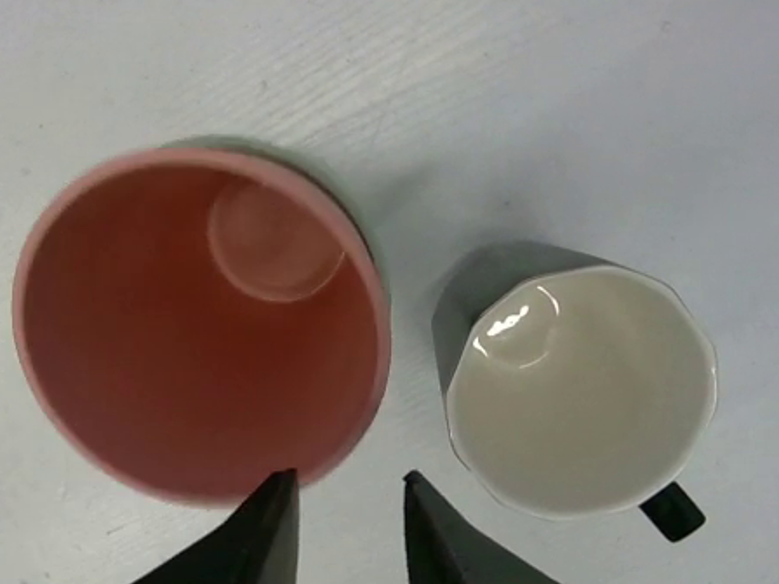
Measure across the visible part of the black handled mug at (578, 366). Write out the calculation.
Physical size ~ 8.3 cm
Endpoints: (550, 516), (599, 260)
Apparent size = sqrt((599 - 550)**2 + (516 - 260)**2) = 261 px
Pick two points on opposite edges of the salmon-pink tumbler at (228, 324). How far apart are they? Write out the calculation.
Physical size ~ 8.4 cm
Endpoints: (14, 324), (388, 324)
Apparent size = 388 - 14 = 374 px
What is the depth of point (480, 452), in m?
0.226
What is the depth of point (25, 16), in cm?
28.0
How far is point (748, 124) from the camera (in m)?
0.289
